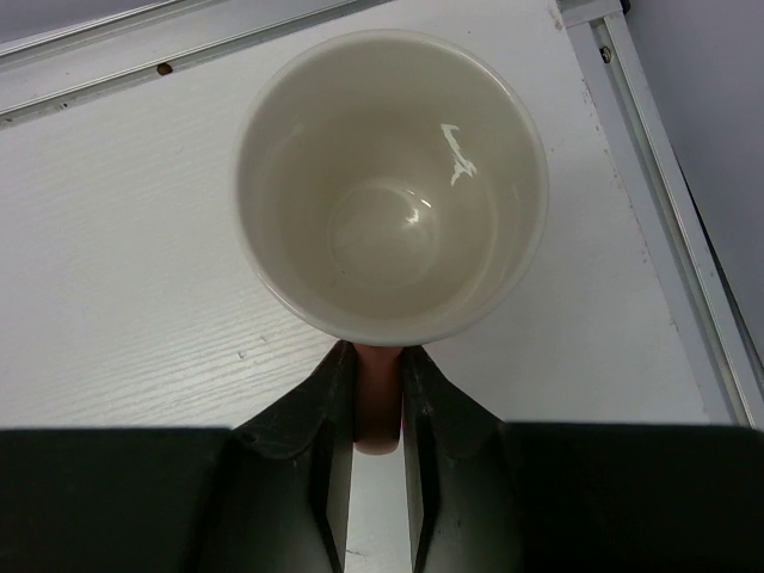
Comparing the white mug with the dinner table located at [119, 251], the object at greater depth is the dinner table.
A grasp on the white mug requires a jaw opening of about 3.2 inches.
